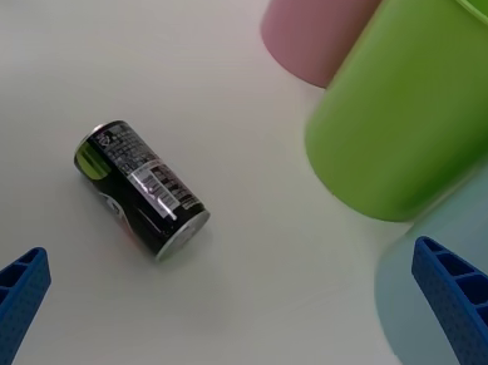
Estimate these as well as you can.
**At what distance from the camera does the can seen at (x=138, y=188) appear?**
354mm

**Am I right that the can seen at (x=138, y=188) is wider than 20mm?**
Yes

